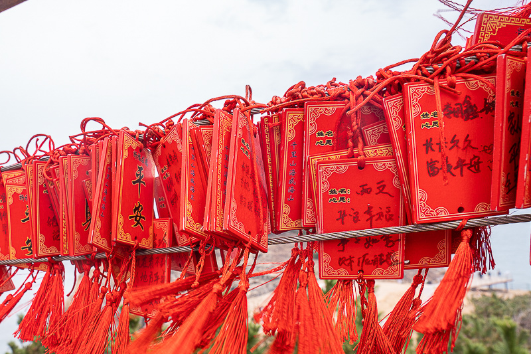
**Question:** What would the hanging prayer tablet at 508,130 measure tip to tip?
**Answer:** 4.6 inches

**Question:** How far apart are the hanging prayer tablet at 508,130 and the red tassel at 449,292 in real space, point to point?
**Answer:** 5.1 inches

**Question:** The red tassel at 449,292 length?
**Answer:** 3.4 inches

